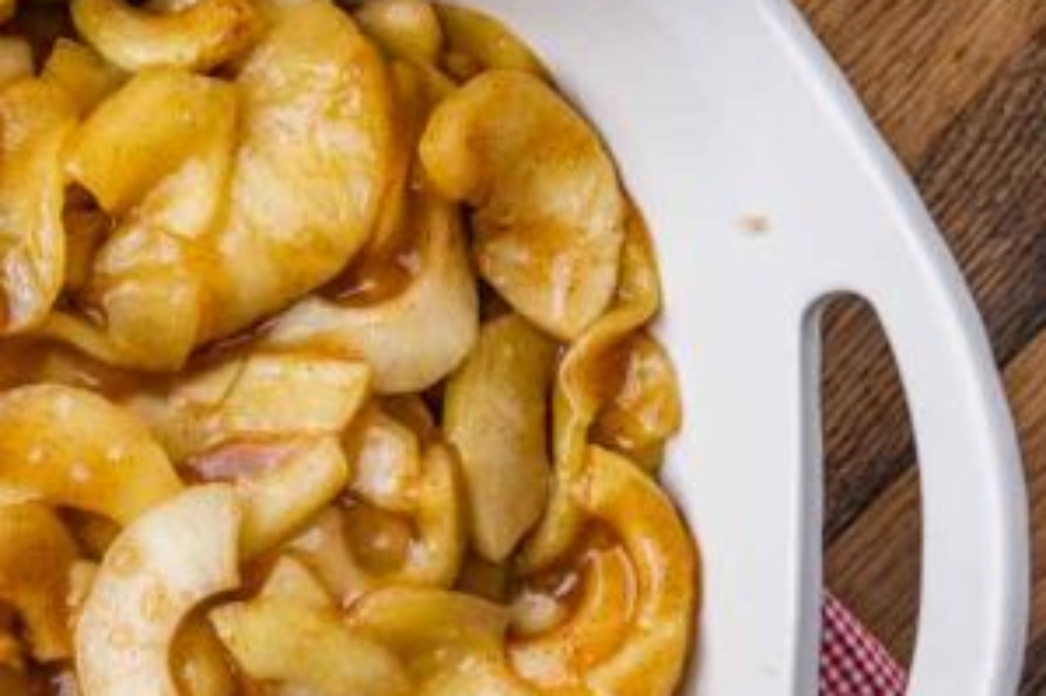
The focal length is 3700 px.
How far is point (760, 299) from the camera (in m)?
0.678
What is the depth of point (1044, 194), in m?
0.729
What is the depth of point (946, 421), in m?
0.635
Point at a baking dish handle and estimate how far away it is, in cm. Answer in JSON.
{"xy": [946, 592], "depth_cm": 63.8}
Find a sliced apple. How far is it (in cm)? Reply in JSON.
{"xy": [302, 159], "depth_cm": 66.3}
